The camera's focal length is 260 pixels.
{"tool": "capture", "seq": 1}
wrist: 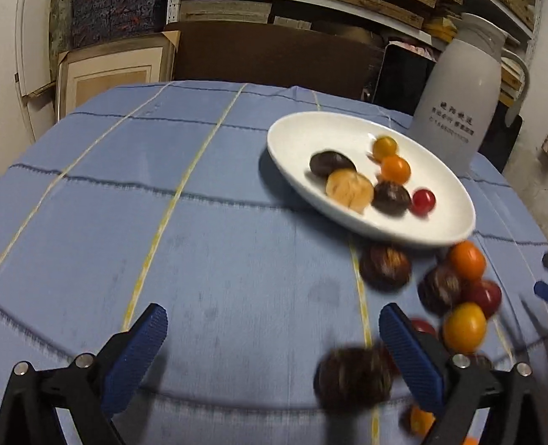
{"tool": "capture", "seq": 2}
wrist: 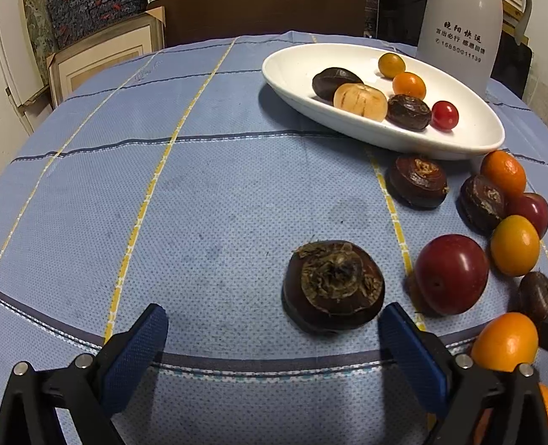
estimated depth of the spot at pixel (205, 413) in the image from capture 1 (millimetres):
108
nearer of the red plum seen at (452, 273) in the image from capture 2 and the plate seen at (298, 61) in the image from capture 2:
red plum
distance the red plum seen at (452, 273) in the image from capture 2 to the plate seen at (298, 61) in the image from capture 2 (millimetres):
278
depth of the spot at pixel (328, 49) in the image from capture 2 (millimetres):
286
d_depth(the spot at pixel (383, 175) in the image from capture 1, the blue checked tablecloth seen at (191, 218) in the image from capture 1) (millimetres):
72
